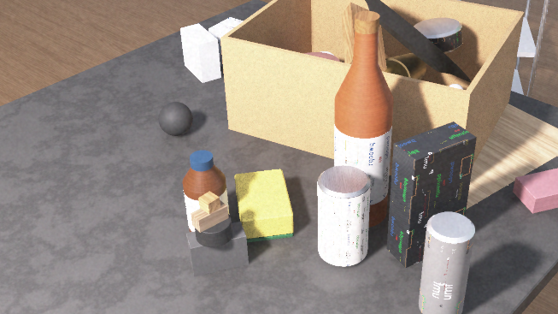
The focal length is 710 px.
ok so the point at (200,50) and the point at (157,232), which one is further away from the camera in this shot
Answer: the point at (200,50)
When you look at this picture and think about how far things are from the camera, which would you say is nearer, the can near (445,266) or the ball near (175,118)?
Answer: the can
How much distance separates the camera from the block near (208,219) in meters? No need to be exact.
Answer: 0.88 m
